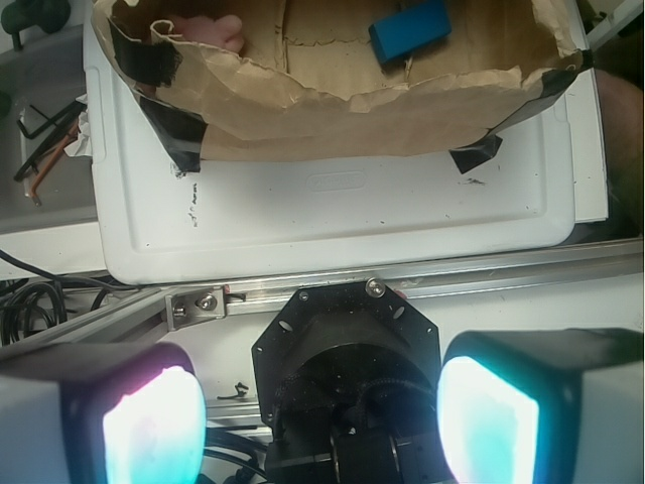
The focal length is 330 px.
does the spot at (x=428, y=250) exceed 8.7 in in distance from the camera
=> yep
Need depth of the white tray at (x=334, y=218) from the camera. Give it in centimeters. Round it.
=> 28 cm
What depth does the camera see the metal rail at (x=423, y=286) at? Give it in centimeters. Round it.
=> 28 cm
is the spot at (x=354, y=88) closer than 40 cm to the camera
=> yep
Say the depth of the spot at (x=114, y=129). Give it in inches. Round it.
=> 11 in
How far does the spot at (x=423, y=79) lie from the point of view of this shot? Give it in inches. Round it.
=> 11 in
